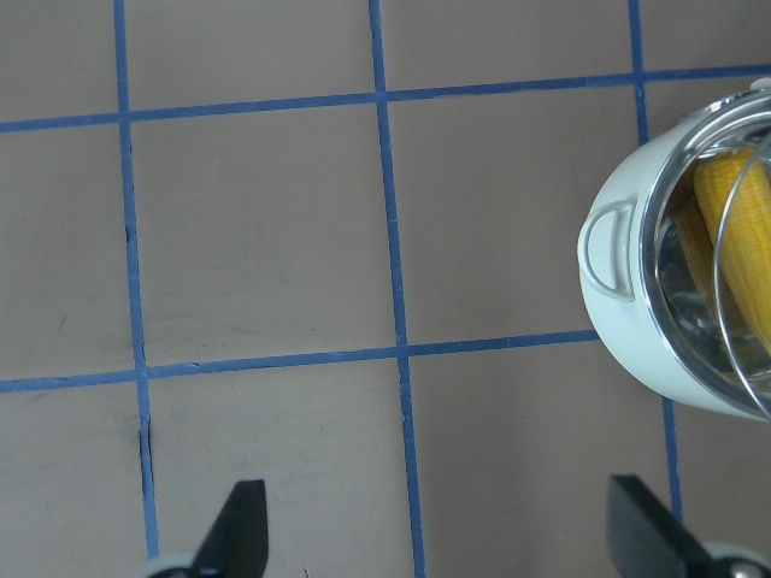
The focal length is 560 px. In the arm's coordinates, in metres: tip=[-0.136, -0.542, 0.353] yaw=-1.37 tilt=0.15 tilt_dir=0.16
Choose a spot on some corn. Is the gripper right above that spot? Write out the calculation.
Corn: at (745, 265)
Where the gripper would land: (401, 370)
Gap right in the image ≈ 0.265 m
Gap up in the image ≈ 0.086 m
Image right, in the arm's axes = (cos(yaw), sin(yaw)) = (cos(-1.37), sin(-1.37)) = (0.199, -0.980)
Image up, in the arm's axes = (-sin(yaw), cos(yaw)) = (0.980, 0.199)
Move = gap right × image right + gap up × image up = 0.265 × (0.199, -0.980) + 0.086 × (0.980, 0.199) = (0.137, -0.243) m
Goal = tip + move = (-0.136, -0.542) + (0.137, -0.243) = (0.001, -0.785) m
Length of the move = √(0.137² + (-0.243)²) = 0.279 m
Lined up (within 0.02 m)? 0.279 ≥ 0.02, so no
